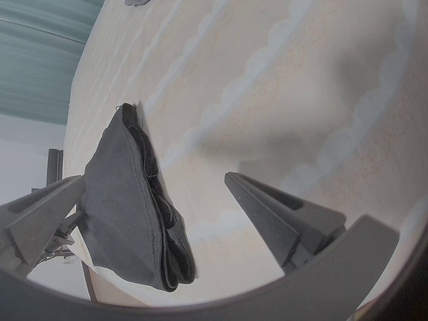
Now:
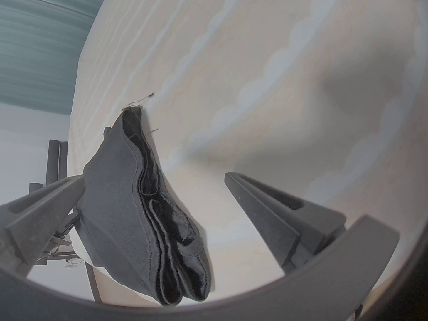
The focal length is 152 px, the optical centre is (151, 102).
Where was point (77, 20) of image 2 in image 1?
[70, 45]
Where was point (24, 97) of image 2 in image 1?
[24, 109]
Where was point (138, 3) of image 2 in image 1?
[95, 92]
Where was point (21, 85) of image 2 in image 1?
[21, 100]
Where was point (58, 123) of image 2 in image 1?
[56, 132]
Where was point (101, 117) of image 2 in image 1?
[78, 165]
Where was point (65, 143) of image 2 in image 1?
[62, 151]
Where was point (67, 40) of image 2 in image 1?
[61, 61]
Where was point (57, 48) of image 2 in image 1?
[53, 68]
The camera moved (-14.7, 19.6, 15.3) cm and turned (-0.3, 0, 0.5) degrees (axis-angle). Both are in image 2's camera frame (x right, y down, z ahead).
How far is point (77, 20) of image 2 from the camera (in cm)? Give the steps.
Same point in image 1: (70, 45)
Lens distortion: too large to triangulate
Estimated depth ≈ 132.6 cm
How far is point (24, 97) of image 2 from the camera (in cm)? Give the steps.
Same point in image 1: (24, 109)
Lens distortion: too large to triangulate
Estimated depth ≈ 178.2 cm
